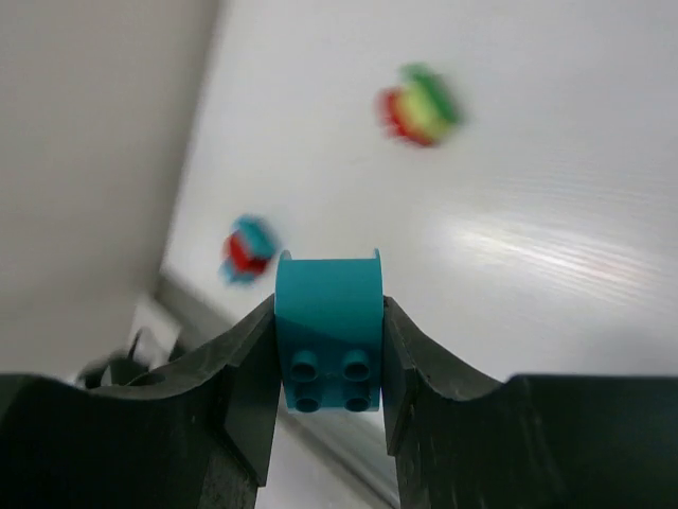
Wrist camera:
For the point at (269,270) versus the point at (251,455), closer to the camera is the point at (251,455).
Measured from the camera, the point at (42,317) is 27.8 inches away.
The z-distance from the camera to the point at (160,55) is 29.8 inches.
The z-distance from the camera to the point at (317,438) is 17.4 inches.
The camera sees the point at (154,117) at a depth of 30.2 inches.
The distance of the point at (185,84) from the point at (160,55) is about 2.5 inches.
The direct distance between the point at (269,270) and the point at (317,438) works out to 7.8 inches.
